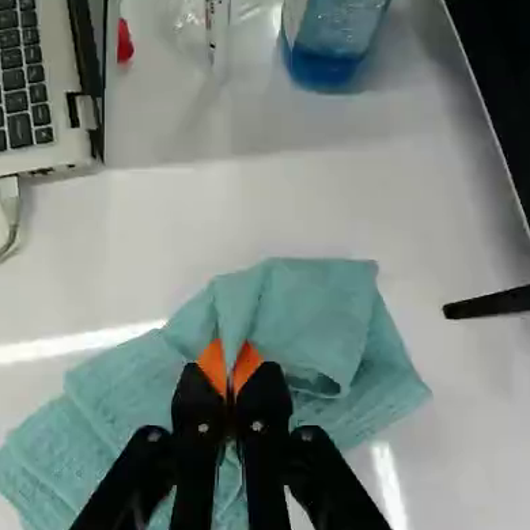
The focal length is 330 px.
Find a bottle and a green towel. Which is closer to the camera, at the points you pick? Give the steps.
Bottle: at (336, 25), depth ≈ 21.3 cm
Green towel: at (98, 401), depth ≈ 18.9 cm
Compare the depths: 18.9 < 21.3
Closer: green towel
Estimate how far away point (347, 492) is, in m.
0.102
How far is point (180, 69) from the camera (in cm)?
25.9
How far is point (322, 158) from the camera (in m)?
0.250
